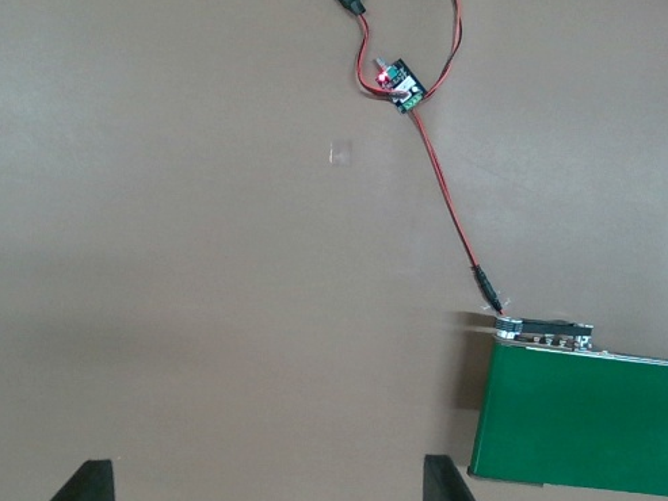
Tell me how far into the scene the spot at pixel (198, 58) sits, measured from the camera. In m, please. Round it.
Approx. 0.56m
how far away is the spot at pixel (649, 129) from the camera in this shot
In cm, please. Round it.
Approx. 62cm
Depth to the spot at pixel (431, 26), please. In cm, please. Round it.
Approx. 59cm
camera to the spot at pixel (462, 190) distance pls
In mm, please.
Approx. 607mm
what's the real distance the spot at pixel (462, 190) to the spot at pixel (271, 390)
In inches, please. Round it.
Approx. 13in
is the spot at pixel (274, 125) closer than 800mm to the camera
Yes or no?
Yes
